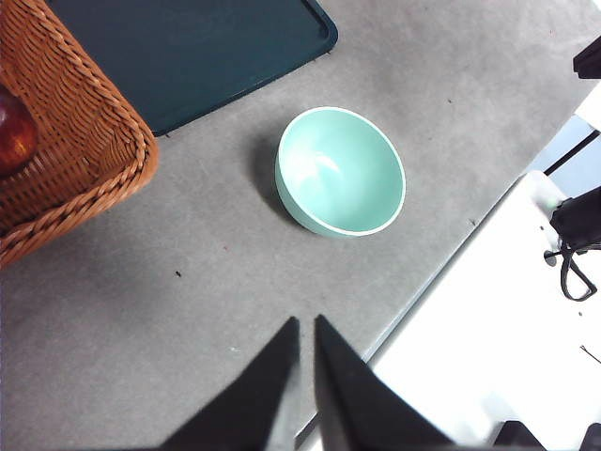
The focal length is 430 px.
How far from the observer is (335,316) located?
1.223ft

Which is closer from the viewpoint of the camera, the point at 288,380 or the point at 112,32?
the point at 288,380

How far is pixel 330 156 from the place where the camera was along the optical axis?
1.387ft

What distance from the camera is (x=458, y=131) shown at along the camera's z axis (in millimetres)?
518

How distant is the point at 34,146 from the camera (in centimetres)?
28.9

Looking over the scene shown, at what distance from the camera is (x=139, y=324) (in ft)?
1.017

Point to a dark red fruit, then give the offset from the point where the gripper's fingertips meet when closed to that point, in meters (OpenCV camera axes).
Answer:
[12, 132], offset (-0.183, -0.088, 0.141)

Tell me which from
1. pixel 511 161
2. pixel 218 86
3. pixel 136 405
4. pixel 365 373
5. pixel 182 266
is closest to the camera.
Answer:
pixel 365 373

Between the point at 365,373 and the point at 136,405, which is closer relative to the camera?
the point at 365,373

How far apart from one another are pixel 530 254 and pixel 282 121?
1.051 ft

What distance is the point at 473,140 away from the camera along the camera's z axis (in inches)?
20.63

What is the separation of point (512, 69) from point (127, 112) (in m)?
0.538

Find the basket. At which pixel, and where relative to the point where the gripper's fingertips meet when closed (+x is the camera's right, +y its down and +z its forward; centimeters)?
(84, 160), offset (-17.0, -8.0, 20.2)

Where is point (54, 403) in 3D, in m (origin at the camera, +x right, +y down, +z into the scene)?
(-0.162, 0.114, 0.275)

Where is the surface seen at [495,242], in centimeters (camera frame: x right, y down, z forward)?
(20.9, 1.9, 47.8)

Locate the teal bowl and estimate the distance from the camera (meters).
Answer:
(340, 172), 0.424 meters

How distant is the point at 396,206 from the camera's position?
0.377m

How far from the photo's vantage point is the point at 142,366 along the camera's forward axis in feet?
0.989

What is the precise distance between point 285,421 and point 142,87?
34.8 cm

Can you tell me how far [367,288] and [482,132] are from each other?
0.276 meters
